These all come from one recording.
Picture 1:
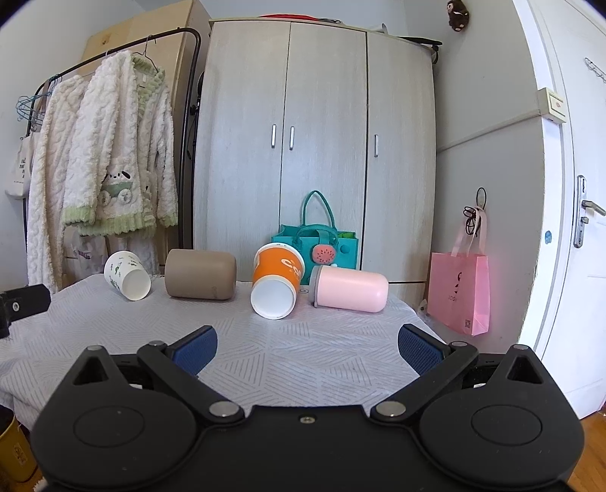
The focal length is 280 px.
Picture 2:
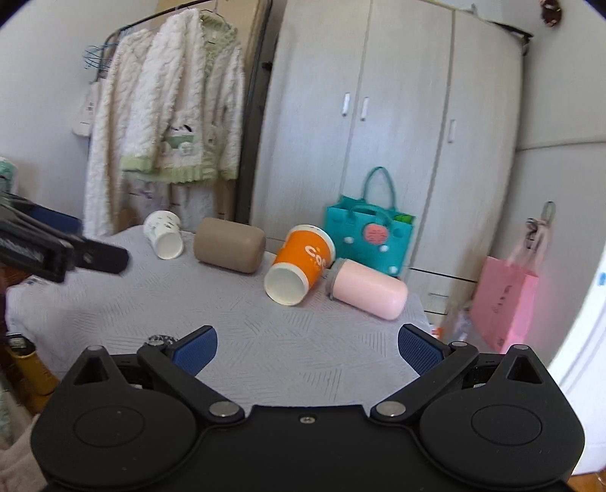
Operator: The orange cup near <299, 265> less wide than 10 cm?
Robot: Yes
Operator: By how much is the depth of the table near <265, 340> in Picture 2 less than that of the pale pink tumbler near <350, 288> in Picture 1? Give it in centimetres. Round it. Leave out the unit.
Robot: 10
